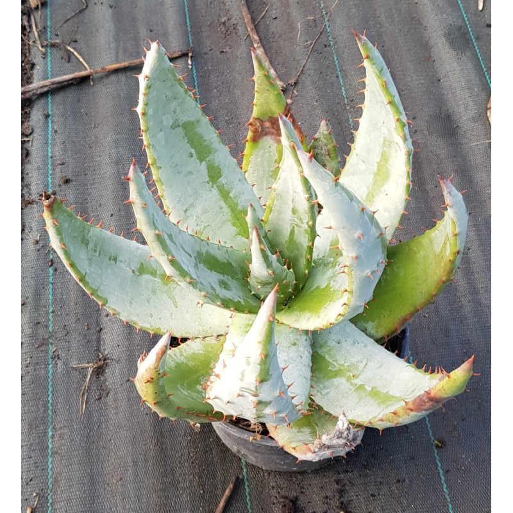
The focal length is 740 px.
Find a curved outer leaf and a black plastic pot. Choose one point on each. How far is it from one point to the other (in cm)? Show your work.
Curved outer leaf: at (190, 156), depth ≈ 47.9 cm
Black plastic pot: at (270, 447), depth ≈ 56.4 cm
Offset in the image plane ≈ 21.6 cm
Depth offset = 56.4 − 47.9 = 8.5 cm
Straight-line distance = √(offset in the image plane² + depth offset²) = √(21.6² + 8.5²) = 23.2 cm
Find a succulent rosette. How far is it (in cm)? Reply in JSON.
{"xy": [274, 265], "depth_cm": 45.8}
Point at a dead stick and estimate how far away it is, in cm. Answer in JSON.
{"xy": [84, 75], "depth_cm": 82.5}
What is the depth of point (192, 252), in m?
0.443
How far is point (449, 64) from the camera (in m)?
0.811
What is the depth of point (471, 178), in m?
0.752
